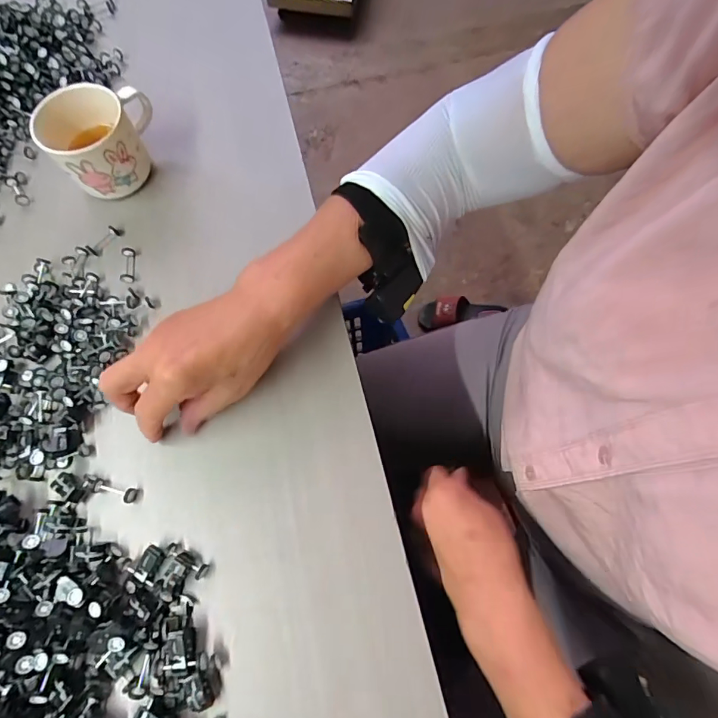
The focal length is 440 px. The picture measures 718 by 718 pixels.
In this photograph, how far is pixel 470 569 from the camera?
1.024 feet

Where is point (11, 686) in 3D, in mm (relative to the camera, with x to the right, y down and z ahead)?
(-206, 195, 261)

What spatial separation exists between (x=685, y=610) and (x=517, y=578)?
93 millimetres

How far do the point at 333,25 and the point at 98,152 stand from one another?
59.06 inches

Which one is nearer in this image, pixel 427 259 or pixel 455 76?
pixel 427 259

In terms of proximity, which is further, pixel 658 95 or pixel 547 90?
pixel 547 90

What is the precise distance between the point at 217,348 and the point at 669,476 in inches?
10.75

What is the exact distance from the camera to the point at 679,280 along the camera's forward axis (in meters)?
0.23

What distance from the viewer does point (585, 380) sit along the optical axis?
0.955ft

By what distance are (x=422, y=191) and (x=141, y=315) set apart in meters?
0.25

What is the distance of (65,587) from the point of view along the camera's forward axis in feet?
0.95

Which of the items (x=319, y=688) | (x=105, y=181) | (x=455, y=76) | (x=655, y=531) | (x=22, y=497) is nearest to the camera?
(x=655, y=531)

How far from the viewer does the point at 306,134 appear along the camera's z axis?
1.30 metres

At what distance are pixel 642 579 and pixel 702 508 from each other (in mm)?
74

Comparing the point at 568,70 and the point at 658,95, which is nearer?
the point at 658,95

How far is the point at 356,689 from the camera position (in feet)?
0.92

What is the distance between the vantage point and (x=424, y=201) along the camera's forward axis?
330mm

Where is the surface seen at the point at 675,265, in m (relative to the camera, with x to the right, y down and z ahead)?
(0.162, -0.048, 0.225)

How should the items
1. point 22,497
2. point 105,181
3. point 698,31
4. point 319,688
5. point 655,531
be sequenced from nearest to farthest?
point 698,31 < point 655,531 < point 319,688 < point 22,497 < point 105,181

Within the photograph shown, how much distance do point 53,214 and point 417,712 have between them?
498 mm

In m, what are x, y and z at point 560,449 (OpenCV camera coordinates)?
(0.148, 0.066, 0.323)

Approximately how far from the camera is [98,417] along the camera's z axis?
1.137 feet

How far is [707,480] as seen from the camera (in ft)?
0.72
